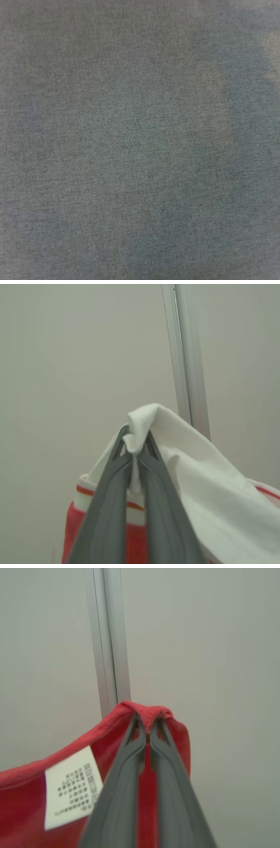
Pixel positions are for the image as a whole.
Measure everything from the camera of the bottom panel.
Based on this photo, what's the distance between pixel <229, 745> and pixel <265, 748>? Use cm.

7.3 cm

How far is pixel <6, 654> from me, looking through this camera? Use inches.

17.1 in

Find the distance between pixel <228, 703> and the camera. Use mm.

372 mm

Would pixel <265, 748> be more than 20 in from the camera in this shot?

no

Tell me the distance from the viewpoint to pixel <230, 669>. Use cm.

35.8 cm

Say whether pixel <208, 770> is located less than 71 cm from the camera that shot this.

yes

